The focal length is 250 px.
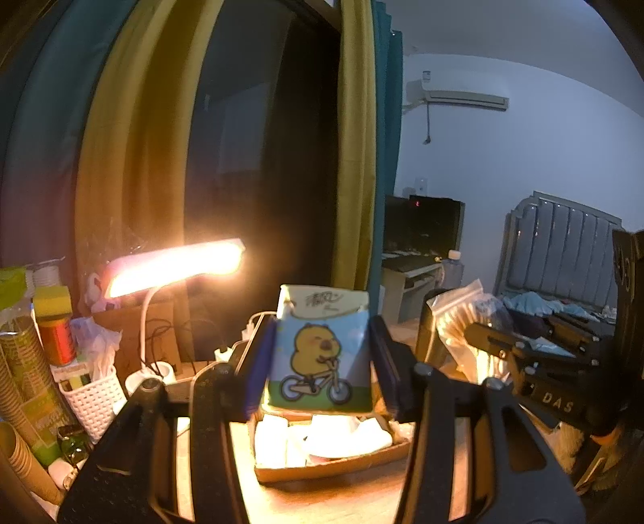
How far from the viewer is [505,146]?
150.4 cm

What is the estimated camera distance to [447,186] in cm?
187.0

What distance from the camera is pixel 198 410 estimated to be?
57 mm

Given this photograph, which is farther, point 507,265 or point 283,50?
point 507,265

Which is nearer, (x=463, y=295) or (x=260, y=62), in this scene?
(x=463, y=295)

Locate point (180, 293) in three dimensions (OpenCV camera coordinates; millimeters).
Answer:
(-294, 69, 456)

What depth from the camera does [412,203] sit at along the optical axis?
1.834 m

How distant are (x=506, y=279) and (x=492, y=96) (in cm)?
160.2

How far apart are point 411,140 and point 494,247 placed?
3.972ft

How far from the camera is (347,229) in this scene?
990mm

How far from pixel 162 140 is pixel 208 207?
39.4 cm

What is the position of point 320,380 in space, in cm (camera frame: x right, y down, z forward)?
(0.0, 5.0, 9.4)

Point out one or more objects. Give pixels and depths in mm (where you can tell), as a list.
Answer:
- swab bag (463, 319): 157 mm
- lit desk lamp (173, 266): 177 mm
- shallow cardboard tray (330, 464): 205 mm
- white basket (95, 399)
- tissue pack (322, 351): 102 mm

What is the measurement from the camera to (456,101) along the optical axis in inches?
63.39

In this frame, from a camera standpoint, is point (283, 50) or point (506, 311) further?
point (283, 50)

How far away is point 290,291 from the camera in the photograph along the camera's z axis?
0.121 m

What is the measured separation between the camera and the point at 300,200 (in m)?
1.053

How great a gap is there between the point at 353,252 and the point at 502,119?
194.5 cm
